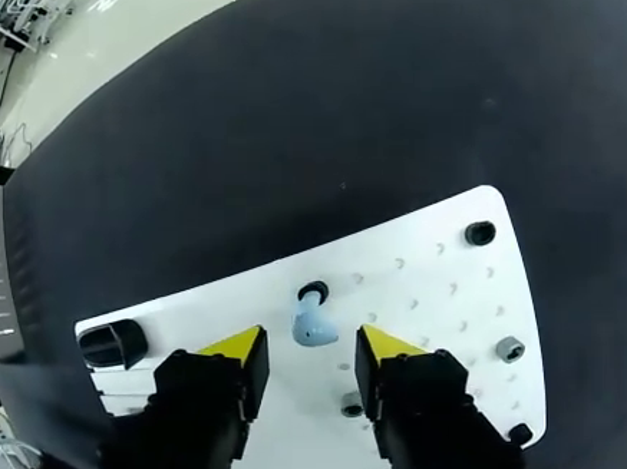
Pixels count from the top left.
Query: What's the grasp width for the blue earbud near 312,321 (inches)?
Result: 0.6 inches
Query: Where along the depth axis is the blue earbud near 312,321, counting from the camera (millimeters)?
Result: 109 millimeters
